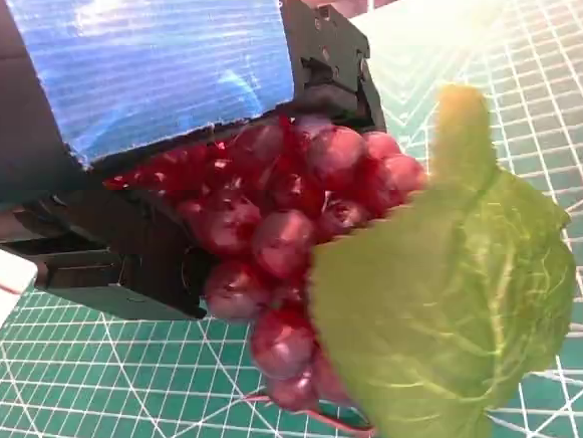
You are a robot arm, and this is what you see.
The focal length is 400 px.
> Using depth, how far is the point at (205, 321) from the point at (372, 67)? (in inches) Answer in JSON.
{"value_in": 6.9}
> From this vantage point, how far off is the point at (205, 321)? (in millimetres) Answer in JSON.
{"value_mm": 162}
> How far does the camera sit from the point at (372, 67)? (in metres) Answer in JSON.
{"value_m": 0.237}
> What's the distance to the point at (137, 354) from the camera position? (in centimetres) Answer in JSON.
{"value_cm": 16.5}
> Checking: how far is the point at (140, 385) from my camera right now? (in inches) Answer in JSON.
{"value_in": 6.1}
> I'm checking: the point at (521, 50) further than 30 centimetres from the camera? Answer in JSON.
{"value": false}
